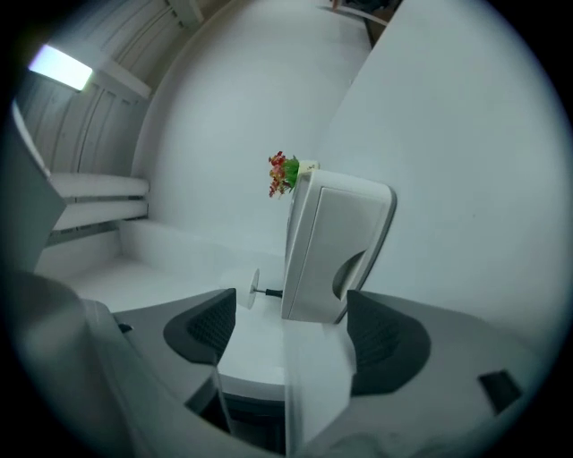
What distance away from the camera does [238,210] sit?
1108 mm

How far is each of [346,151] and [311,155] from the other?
917 mm

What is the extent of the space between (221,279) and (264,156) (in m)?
0.964

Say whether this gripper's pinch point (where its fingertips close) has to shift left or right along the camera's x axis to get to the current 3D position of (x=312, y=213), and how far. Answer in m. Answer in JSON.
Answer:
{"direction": "right", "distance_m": 0.027}

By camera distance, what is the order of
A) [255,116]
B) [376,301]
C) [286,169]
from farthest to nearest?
[255,116] > [286,169] > [376,301]

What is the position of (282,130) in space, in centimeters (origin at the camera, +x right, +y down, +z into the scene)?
(-3.8, -81.7, 100.6)

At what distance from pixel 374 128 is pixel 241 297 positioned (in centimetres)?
72.8

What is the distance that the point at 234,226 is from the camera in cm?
112.8

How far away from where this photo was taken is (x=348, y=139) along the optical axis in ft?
0.757

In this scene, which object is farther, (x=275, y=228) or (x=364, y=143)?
(x=275, y=228)

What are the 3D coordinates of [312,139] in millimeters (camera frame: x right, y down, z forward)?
(212, -731, 1022)

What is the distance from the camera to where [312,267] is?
0.128 m

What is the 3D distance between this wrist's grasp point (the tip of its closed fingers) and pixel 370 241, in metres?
0.096

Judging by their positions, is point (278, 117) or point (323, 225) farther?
point (278, 117)

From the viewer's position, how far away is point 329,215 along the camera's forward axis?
4.29 inches

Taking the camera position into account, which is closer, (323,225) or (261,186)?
(323,225)

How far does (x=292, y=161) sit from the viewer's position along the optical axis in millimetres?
472

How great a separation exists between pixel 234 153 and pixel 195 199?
0.545 meters

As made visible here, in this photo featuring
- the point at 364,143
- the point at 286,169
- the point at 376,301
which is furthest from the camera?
the point at 286,169

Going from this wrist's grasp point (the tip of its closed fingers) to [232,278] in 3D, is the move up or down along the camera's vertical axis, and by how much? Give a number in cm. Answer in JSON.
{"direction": "down", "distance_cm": 20.6}

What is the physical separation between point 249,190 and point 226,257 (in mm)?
565

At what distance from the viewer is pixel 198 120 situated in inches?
37.69

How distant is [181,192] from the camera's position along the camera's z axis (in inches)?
42.12

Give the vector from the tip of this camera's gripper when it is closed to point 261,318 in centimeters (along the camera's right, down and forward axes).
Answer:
(-15.5, 54.7, 65.5)

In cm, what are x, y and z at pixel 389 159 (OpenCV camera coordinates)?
(11.0, -7.2, 11.7)

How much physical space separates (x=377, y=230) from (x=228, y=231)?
1184 millimetres

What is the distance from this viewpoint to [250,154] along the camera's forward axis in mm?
1035
